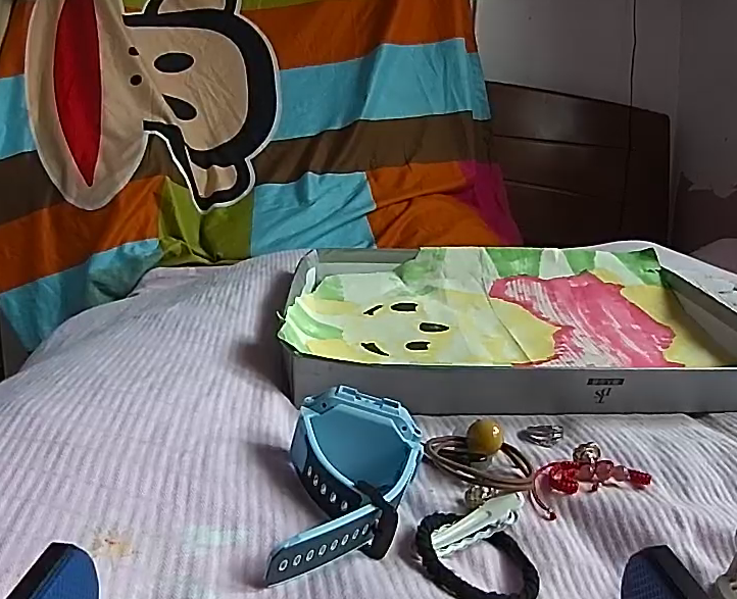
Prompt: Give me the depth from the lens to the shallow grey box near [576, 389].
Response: 0.34 meters, roughly.

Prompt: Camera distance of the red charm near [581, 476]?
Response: 0.28 meters, roughly.

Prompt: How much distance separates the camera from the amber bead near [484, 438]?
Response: That's 0.29 meters.

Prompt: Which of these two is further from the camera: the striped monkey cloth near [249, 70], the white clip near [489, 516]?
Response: The striped monkey cloth is the farther one.

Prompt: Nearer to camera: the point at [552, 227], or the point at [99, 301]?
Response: The point at [99, 301], it seems.

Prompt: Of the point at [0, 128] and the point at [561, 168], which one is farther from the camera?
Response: That would be the point at [561, 168].

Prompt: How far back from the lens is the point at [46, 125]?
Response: It's roughly 1.29 meters from the lens.

